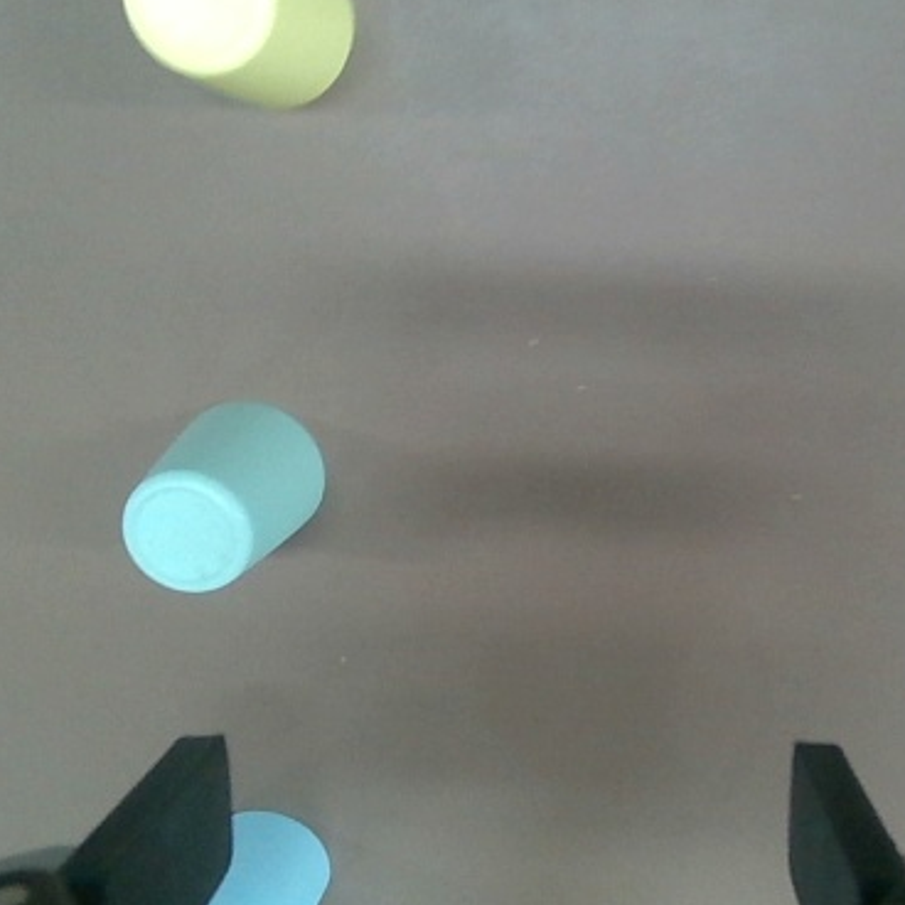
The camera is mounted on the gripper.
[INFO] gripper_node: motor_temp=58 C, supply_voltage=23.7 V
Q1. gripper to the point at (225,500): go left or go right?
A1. left

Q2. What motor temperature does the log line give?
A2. The log line gives a motor temperature of 58 C.

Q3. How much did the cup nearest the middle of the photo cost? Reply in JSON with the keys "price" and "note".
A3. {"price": null, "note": "The photo can't show what the cup cost, so I can't tell."}

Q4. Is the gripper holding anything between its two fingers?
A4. No, there is nothing held between the gripper's fingers.

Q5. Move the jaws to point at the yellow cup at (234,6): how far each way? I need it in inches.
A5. 4 inches left, 7 inches up

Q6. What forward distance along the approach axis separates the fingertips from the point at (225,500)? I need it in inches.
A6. 9 inches

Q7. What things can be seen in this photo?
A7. There are a yellow-green cup, a teal cup, a partly hidden blue object that looks like another cup, and two dark gripper fingers, all over a grey surface.

